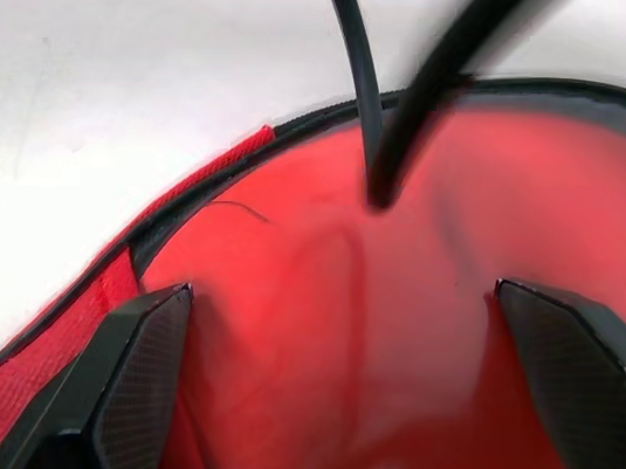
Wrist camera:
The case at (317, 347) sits 0.096 m from the camera.
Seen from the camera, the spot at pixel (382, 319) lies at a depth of 0.099 m.
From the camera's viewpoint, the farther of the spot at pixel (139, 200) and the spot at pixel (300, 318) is the spot at pixel (139, 200).
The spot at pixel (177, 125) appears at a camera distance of 0.140 m.
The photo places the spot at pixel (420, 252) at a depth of 0.104 m.
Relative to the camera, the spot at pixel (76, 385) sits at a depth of 0.062 m.
